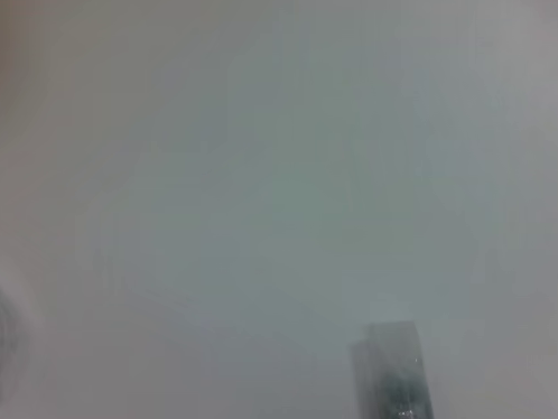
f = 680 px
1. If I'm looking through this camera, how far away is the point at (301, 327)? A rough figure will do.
21 centimetres
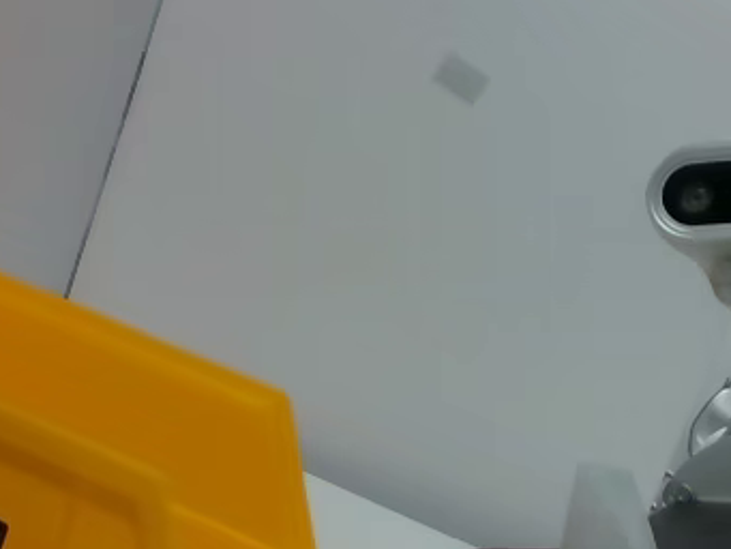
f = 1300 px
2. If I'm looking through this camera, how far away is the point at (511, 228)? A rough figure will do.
82 centimetres
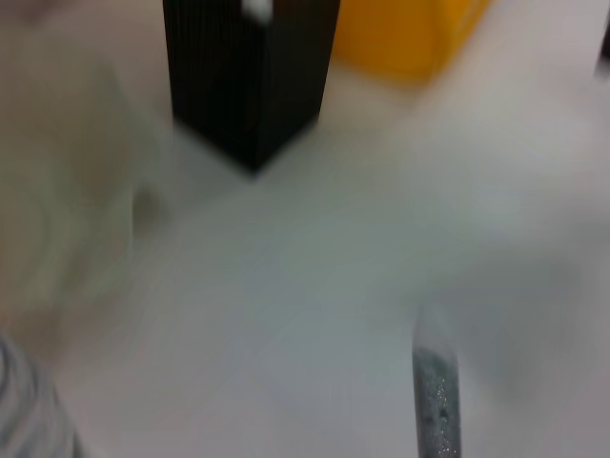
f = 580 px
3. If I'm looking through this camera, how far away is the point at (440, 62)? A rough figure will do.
40 centimetres
